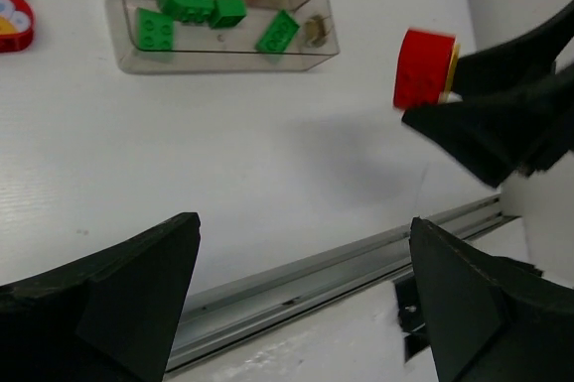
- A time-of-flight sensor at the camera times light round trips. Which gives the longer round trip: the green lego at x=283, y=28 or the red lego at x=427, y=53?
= the green lego
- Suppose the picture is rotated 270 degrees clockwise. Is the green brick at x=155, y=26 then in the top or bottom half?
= bottom
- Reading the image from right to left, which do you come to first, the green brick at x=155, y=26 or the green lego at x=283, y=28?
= the green lego
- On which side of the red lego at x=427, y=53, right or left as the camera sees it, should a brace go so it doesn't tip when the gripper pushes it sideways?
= right
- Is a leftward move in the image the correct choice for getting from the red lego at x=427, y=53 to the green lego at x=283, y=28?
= yes
